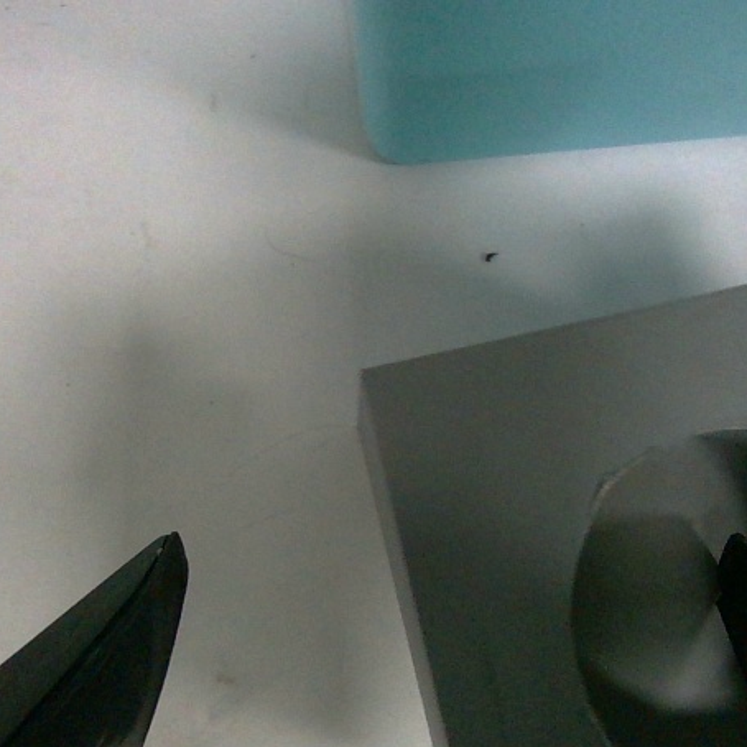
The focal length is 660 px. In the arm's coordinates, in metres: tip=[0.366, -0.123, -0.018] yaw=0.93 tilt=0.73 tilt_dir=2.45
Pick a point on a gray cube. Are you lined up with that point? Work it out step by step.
Gray cube: at (512, 426)
Going straight down, the gripper lands at: (436, 542)
Error right in the image ≈ 0.009 m
Error up in the image ≈ 0.016 m
Image right, in the arm's axes = (cos(yaw), sin(yaw)) = (cos(0.93), sin(0.93)) = (0.598, 0.802)
Image up, in the arm's axes = (-sin(yaw), cos(yaw)) = (-0.802, 0.598)
Move = error right × image right + error up × image up = 0.009 × (0.598, 0.802) + 0.016 × (-0.802, 0.598) = (-0.007, 0.017) m
Target = tip + move = (0.366, -0.123) + (-0.007, 0.017) = (0.359, -0.106) m
Distance to move = √((-0.007)² + 0.017²) = 0.018 m
Lined up (within 0.02 m)? 0.018 < 0.02, so yes
